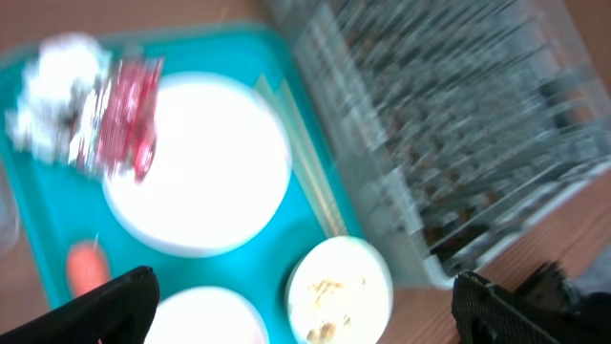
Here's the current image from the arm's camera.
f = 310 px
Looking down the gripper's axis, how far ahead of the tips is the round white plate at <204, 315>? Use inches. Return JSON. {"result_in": 4.6}
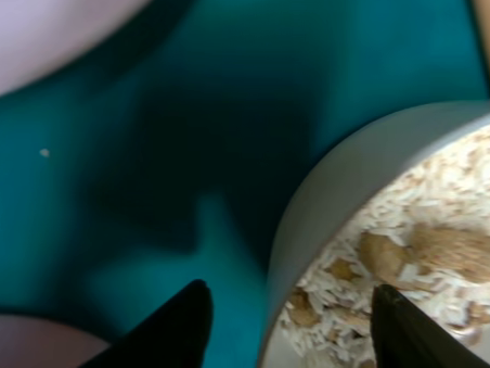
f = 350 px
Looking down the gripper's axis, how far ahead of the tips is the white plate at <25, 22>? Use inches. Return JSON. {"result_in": 0.3}
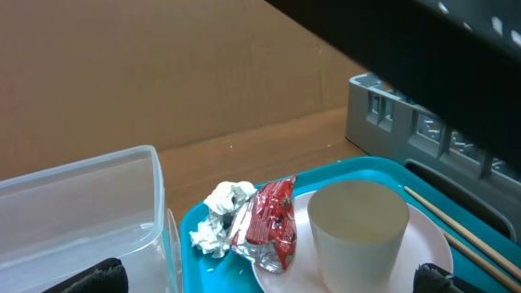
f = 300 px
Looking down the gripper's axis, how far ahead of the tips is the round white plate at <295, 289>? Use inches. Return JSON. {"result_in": 5.0}
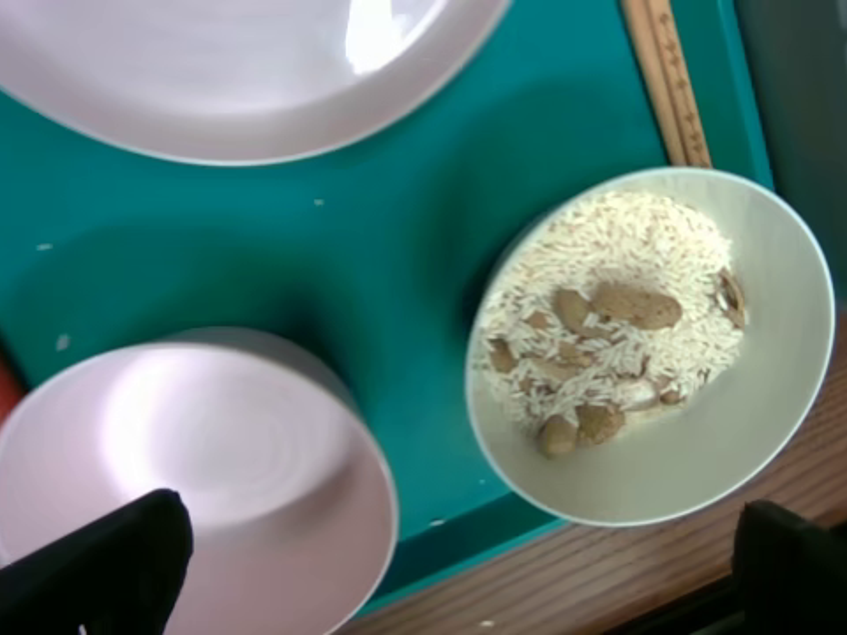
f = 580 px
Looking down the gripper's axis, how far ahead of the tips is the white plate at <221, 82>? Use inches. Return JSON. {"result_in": 4.6}
